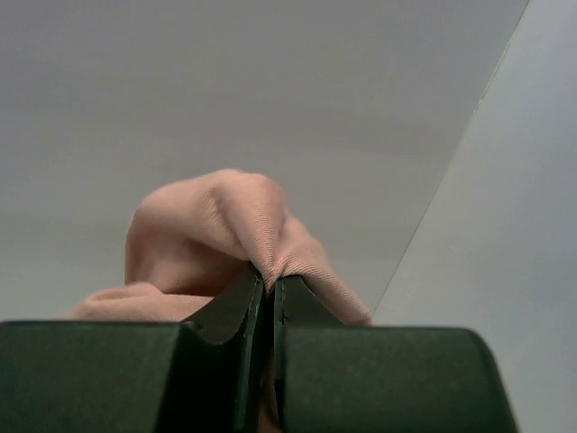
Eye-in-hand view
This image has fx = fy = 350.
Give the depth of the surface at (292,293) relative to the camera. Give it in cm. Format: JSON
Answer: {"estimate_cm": 9.8}
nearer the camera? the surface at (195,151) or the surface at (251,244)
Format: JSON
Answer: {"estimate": "surface at (251,244)"}
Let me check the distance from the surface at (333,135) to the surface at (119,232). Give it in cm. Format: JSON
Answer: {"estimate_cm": 32.1}
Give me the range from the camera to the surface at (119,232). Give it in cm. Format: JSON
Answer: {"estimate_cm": 47.8}
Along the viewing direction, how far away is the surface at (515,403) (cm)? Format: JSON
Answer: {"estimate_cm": 44.4}
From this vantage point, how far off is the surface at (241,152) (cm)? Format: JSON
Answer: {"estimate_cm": 46.4}
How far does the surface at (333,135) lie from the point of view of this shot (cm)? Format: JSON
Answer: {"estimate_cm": 48.8}
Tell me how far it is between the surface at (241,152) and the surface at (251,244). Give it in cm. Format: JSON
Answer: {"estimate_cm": 36.1}
